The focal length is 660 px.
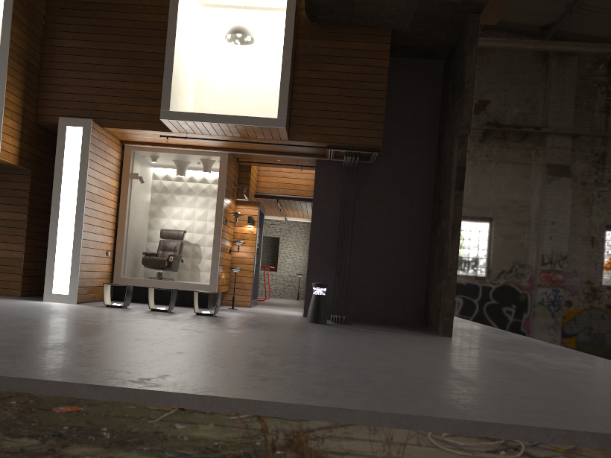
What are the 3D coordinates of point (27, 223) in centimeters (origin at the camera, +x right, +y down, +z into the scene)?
(-486, -9, 1136)

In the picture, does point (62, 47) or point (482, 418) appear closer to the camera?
point (482, 418)

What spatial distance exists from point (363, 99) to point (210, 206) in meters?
4.52

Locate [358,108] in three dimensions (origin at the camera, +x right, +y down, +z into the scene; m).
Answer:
(0.90, -2.04, 11.38)

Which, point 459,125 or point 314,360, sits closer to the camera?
point 314,360

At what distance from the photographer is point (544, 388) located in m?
5.53

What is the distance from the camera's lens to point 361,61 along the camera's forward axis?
37.5ft

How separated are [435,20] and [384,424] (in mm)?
8586

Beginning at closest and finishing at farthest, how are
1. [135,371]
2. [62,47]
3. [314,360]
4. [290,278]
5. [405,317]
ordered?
[135,371] < [314,360] < [62,47] < [405,317] < [290,278]

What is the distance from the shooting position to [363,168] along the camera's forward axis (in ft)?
41.7

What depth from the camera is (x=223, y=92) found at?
40.2 feet

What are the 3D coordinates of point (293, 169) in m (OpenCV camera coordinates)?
(-0.28, -1.41, 15.75)

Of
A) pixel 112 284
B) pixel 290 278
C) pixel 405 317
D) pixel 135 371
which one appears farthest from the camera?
pixel 290 278

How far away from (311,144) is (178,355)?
6.59 m

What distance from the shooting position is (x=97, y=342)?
236 inches

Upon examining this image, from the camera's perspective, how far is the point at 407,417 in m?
3.88

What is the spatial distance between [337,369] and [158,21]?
8167 mm

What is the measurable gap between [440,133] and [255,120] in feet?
12.7

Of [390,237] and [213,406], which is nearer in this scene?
[213,406]

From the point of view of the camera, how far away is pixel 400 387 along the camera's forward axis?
4.88 metres

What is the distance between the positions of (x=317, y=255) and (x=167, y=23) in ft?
16.2

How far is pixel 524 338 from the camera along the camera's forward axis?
38.6 feet

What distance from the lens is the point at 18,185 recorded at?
1140 centimetres
